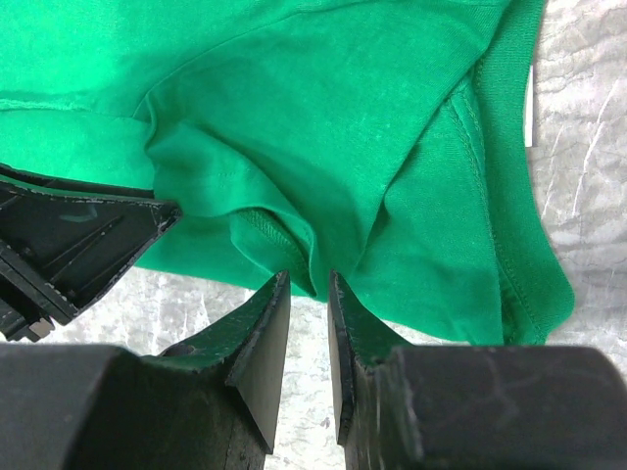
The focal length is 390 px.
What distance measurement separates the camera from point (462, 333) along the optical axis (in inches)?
6.52

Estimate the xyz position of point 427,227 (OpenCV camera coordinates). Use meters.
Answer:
(0.044, -0.002, 0.159)

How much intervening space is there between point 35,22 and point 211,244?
0.222m

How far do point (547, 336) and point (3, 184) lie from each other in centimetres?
24.1

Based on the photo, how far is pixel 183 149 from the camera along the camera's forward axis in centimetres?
22.0

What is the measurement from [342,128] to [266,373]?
111mm

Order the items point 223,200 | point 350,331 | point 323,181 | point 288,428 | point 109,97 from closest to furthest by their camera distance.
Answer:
1. point 350,331
2. point 323,181
3. point 223,200
4. point 109,97
5. point 288,428

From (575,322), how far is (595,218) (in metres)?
0.044

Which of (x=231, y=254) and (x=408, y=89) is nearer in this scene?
(x=408, y=89)

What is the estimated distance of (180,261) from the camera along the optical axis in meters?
0.267

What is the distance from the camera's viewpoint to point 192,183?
0.736ft

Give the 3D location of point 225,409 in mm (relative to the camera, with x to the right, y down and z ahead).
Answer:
(-17, 31, 67)

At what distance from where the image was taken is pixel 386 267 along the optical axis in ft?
0.602

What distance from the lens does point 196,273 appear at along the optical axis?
0.860 feet

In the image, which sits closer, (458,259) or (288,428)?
(458,259)

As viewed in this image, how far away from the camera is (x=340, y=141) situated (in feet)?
0.574

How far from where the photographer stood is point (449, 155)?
15.1cm

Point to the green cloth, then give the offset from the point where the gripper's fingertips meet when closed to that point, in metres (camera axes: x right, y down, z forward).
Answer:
[323,127], offset (0.006, -0.068, 0.031)
